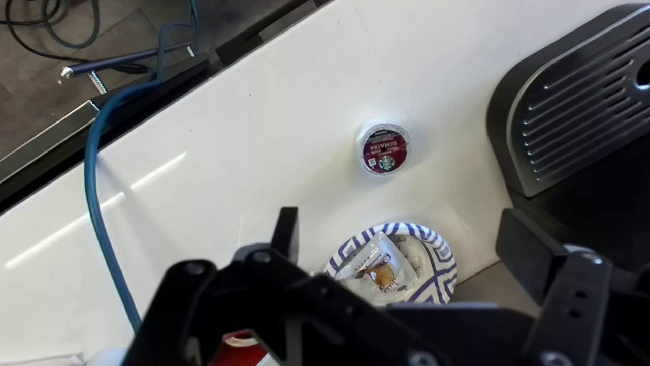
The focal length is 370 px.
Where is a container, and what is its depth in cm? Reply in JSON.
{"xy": [383, 149], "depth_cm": 33.1}
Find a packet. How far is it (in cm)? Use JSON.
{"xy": [378, 265], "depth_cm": 38.7}
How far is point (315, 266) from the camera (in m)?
0.422
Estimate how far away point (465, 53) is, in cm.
34.9
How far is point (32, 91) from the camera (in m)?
1.101
